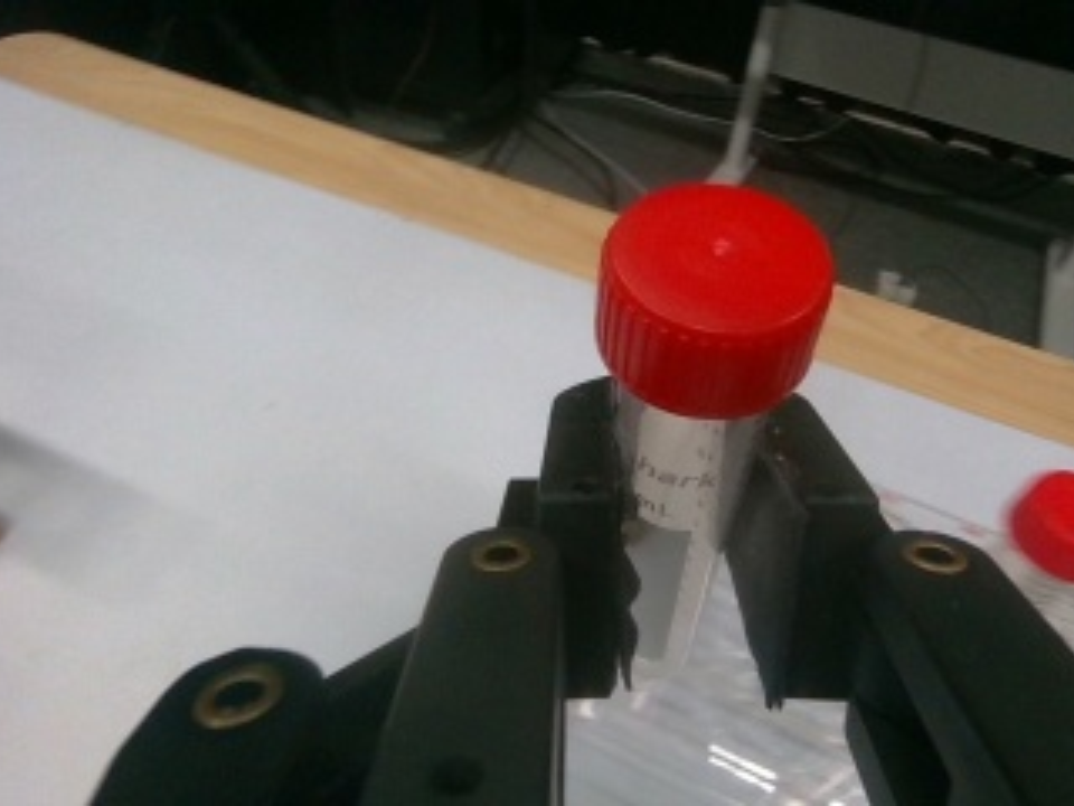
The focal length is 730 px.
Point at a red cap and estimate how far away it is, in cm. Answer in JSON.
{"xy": [716, 263], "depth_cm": 6.5}
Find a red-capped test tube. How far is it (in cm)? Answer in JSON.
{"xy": [1072, 525], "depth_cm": 13.8}
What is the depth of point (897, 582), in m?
0.07
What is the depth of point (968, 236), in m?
1.62
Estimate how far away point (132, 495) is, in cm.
26.6
